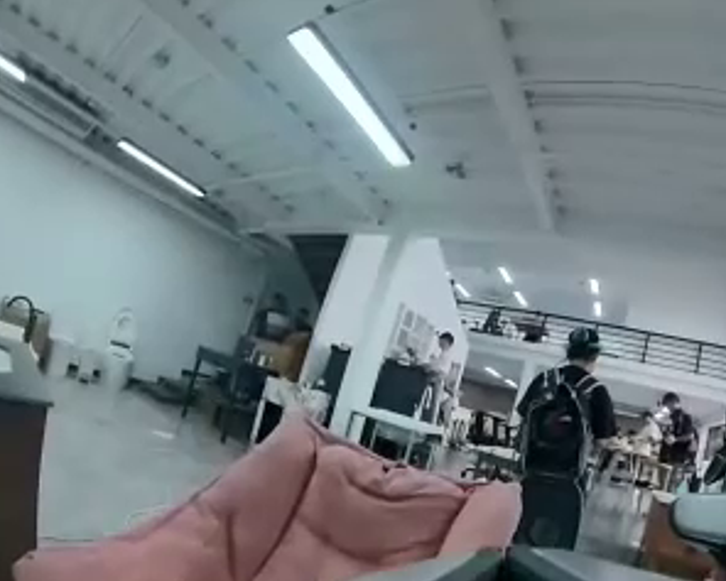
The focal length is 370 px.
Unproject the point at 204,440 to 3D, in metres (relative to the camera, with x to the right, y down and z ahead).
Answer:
(-1.632, 1.387, 3.577)

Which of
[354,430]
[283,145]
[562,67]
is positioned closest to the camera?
[562,67]

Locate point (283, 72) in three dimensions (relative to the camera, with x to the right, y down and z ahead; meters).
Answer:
(-0.656, -1.611, 2.781)

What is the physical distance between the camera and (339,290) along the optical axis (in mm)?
4392

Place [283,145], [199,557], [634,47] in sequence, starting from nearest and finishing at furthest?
[199,557], [634,47], [283,145]

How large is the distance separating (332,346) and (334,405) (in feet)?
2.548

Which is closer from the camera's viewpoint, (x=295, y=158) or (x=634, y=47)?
(x=634, y=47)

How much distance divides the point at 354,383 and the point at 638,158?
2.976 m

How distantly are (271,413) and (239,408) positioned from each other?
745 millimetres

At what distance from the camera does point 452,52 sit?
2.024 m

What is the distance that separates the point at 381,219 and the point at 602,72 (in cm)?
275.8

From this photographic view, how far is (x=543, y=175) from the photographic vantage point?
8.191ft

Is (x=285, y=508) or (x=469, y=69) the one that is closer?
(x=285, y=508)

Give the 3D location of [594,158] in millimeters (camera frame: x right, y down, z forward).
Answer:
(1484, -985, 2179)

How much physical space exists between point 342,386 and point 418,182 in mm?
2033

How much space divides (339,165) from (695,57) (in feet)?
9.791

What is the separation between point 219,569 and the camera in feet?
2.050

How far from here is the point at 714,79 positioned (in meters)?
1.229

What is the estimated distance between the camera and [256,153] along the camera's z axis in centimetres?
407.2

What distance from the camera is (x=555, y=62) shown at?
5.693 ft

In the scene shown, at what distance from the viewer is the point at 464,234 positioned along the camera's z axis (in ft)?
11.301

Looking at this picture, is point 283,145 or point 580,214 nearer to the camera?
point 580,214

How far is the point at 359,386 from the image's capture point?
137.03 inches
